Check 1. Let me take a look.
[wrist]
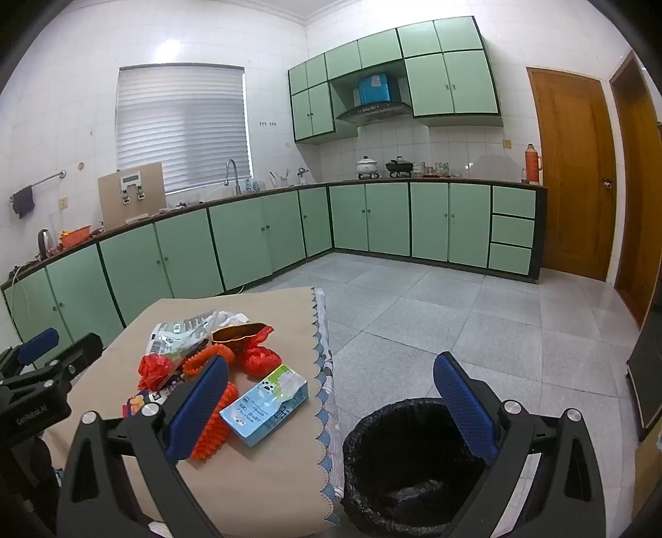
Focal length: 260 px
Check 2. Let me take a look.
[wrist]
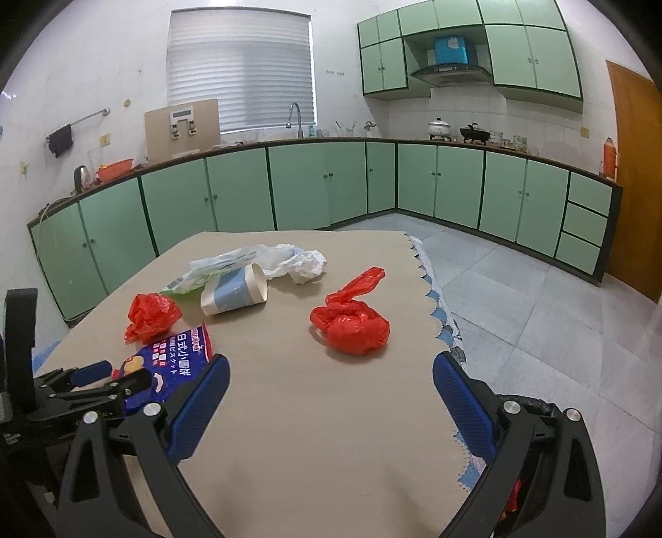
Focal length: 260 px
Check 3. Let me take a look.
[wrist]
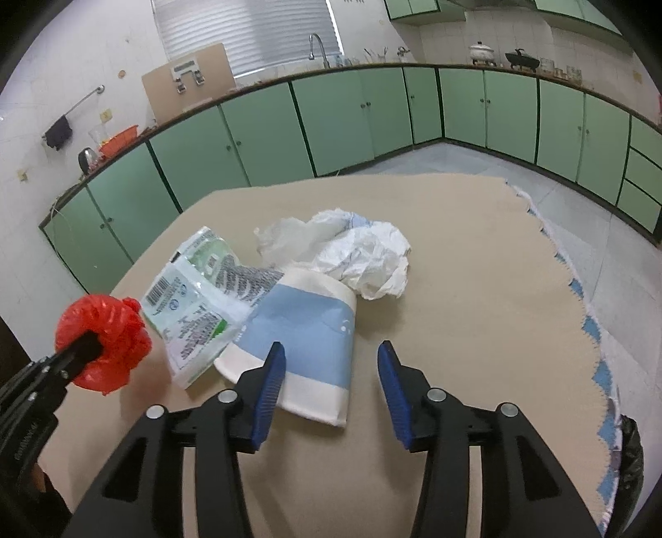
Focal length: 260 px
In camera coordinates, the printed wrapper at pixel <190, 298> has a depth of 0.22 m.
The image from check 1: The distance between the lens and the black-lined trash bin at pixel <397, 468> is 0.51 m.
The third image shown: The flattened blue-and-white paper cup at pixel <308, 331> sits 0.12 m from the camera.
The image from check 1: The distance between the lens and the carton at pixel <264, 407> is 0.28 m.
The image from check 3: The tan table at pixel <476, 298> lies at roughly 0.15 m from the camera.
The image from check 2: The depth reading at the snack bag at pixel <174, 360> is 0.21 m.
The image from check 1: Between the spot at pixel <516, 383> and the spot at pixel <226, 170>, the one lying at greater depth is the spot at pixel <226, 170>.
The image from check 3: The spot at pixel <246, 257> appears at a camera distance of 0.25 m.
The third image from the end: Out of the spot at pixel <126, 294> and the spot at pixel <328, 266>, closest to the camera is the spot at pixel <126, 294>.
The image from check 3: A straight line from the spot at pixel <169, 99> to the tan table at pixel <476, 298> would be 1.77 m long.
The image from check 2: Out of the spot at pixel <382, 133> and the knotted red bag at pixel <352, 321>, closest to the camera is the knotted red bag at pixel <352, 321>.
